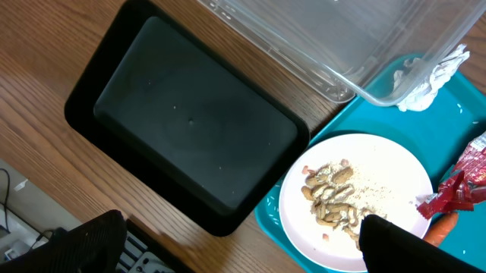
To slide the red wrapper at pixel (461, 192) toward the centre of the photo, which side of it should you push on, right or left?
right

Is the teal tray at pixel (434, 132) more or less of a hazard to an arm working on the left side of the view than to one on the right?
less

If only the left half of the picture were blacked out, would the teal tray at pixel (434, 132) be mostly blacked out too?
no

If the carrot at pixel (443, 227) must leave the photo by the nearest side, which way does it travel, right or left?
right

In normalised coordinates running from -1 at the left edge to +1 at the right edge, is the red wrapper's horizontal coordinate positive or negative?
positive

